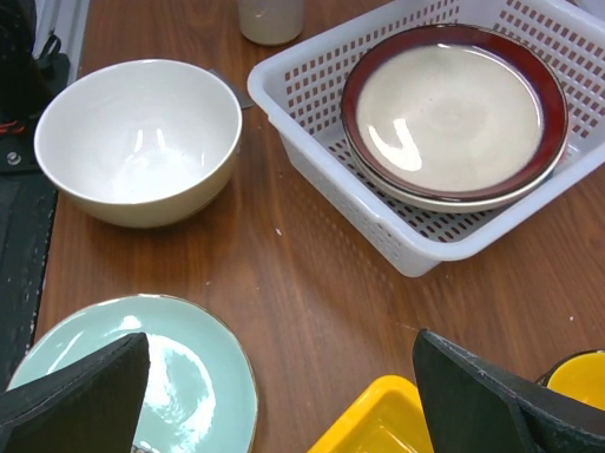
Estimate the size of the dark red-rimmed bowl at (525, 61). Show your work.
Physical size ≈ 20.5 cm
Edge pixels: (342, 113), (567, 113)
Size in the image = 567 - 342 = 225 px
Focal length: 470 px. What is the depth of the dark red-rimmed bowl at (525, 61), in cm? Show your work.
Distance from the camera = focal length · physical size / size in the image = 470 · 20.5 / 225 = 42.8 cm
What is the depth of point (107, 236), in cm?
45.9
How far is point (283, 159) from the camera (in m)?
0.511
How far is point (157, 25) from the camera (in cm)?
63.6
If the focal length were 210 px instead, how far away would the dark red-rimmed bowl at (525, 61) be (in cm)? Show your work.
Distance from the camera = focal length · physical size / size in the image = 210 · 20.5 / 225 = 19.1 cm
